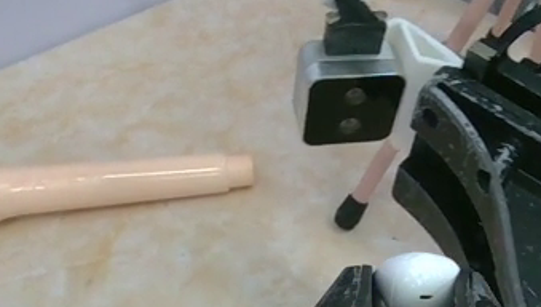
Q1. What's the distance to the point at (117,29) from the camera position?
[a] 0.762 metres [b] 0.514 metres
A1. a

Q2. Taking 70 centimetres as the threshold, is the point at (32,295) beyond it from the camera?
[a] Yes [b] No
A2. b

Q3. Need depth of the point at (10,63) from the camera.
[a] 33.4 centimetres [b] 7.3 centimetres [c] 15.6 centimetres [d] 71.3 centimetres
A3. d

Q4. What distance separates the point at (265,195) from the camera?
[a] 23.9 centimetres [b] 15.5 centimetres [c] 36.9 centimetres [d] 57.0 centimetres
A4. d

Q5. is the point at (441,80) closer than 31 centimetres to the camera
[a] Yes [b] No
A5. a

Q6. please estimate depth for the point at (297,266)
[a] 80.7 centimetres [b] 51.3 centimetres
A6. b

